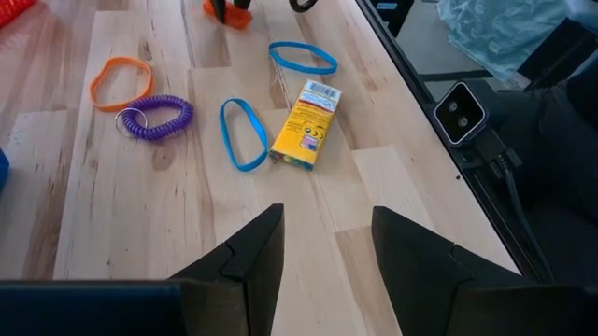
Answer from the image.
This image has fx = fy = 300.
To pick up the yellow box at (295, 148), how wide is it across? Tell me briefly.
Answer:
The yellow box at (295, 148) is approximately 3.5 cm in width.
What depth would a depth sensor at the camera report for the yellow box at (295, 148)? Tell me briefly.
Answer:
The camera sees the yellow box at (295, 148) at a depth of 24.4 cm.
